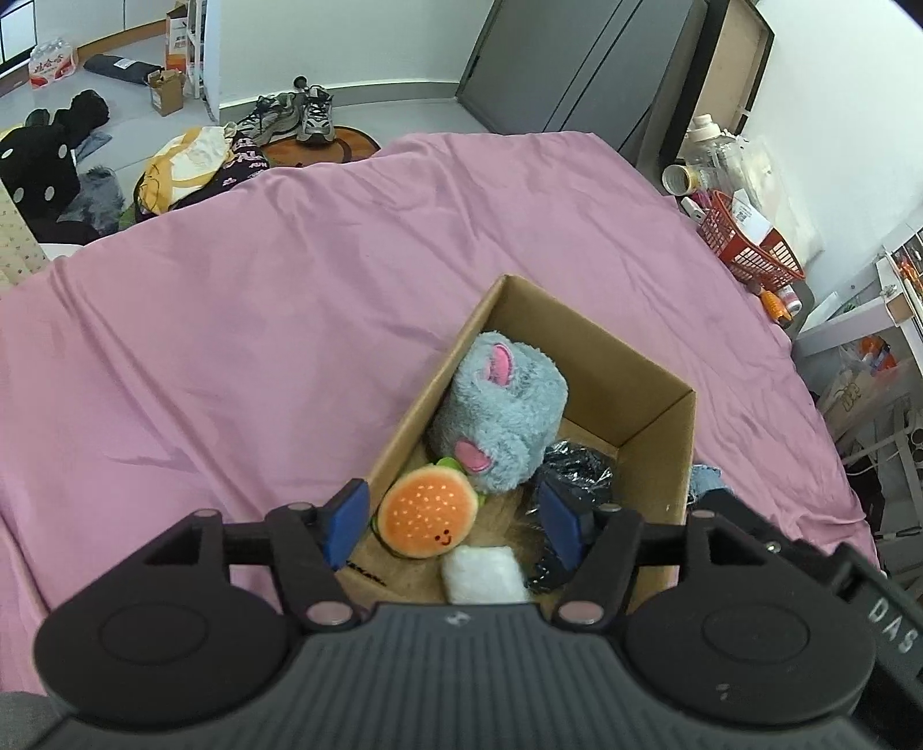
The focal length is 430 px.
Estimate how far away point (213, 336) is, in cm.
27.3
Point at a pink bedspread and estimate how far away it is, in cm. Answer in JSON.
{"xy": [288, 289], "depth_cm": 30.7}
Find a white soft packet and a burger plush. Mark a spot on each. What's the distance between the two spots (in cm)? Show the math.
White soft packet: pixel (481, 574), depth: about 21.6 cm
Burger plush: pixel (426, 511), depth: about 22.3 cm
Offset in the image plane: about 4.6 cm
Depth offset = 22.3 - 21.6 = 0.7 cm
Total distance = sqrt(offset in the image plane^2 + depth offset^2) = sqrt(4.6^2 + 0.7^2) = 4.7 cm
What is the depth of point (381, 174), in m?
0.392
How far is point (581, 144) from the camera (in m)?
0.550
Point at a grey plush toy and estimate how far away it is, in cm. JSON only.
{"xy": [496, 416], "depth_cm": 23.0}
